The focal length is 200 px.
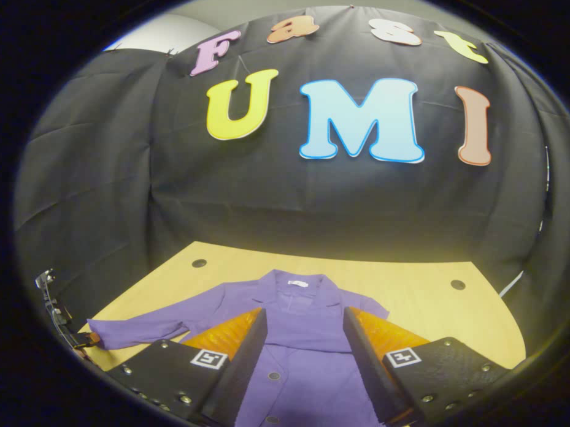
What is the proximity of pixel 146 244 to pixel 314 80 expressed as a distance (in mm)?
1165

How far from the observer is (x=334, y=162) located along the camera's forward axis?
1.745 ft

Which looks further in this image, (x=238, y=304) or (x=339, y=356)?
(x=238, y=304)

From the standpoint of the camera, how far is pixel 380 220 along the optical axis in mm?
536

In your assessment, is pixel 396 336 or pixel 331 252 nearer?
pixel 396 336

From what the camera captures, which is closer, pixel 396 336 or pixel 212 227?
pixel 396 336

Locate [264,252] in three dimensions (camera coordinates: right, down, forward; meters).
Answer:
(-0.079, 0.160, 0.711)

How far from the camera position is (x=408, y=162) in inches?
17.39

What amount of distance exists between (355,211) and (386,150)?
0.724 ft

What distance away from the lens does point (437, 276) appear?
44.0cm

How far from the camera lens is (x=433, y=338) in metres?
0.24

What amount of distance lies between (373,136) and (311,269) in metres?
0.48

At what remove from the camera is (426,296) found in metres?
0.38

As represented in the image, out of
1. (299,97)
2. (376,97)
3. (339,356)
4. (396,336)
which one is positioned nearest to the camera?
(396,336)

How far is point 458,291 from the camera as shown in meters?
0.35

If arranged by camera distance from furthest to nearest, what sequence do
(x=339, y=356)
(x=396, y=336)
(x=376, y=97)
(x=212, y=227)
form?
(x=212, y=227), (x=376, y=97), (x=339, y=356), (x=396, y=336)

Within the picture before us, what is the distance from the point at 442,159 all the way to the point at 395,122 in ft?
0.60

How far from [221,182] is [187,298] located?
45.4cm

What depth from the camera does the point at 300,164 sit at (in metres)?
0.57

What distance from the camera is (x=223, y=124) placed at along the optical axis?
24.51 inches

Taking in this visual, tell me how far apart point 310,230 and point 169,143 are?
762 mm

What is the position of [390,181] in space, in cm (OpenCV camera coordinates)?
(29.2, -10.7, 48.8)

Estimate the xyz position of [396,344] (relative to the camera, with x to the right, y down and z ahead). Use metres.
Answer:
(0.060, 0.084, 0.073)
